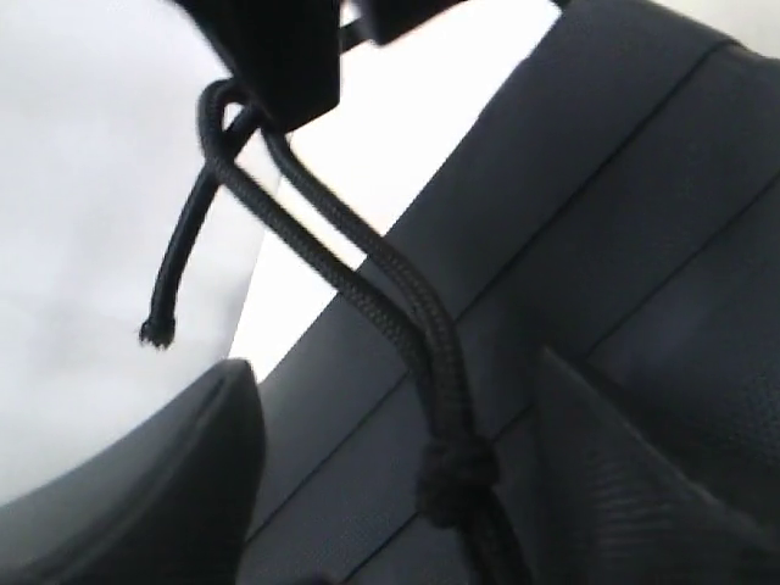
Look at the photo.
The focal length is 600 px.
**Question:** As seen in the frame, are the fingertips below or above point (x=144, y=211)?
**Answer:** below

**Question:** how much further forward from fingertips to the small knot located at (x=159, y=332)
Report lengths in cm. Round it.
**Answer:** 9

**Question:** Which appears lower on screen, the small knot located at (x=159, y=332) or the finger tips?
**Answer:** the finger tips

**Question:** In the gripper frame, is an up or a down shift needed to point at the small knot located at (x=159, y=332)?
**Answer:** down

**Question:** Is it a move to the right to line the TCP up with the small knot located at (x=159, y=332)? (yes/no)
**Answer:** no

